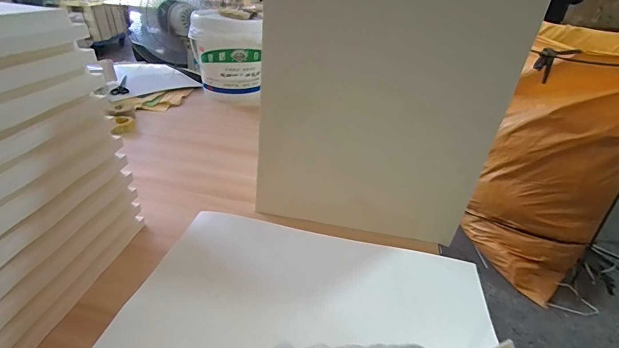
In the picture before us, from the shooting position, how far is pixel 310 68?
1.847 ft

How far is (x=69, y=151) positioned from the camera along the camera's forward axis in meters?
0.448

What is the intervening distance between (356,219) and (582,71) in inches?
47.53

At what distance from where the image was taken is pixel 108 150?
0.515 meters

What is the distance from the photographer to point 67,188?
1.481ft

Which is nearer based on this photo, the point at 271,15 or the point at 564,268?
the point at 271,15

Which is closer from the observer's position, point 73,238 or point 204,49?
point 73,238

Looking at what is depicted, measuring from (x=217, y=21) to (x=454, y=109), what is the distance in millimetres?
777

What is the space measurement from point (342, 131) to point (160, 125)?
612 millimetres

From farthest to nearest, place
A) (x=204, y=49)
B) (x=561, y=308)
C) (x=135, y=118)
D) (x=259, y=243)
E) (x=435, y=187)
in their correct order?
(x=561, y=308), (x=204, y=49), (x=135, y=118), (x=435, y=187), (x=259, y=243)

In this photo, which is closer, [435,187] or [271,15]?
[271,15]

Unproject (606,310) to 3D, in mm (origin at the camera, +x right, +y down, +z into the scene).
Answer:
(1264, 579, 1497)

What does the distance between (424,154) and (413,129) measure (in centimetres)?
4.6

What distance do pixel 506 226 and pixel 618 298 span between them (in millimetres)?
568

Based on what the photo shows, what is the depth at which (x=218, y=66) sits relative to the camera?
1075 millimetres

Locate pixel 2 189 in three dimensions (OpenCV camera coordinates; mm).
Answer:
(-330, 17, 378)

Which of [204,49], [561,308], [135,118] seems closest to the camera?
[135,118]

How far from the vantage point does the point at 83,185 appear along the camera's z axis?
479 millimetres

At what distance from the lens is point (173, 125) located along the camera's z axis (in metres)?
1.007

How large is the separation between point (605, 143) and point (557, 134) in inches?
6.40

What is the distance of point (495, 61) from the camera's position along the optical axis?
504 mm

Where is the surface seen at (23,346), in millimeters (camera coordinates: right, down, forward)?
(-339, 204, 417)

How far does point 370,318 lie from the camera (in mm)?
396
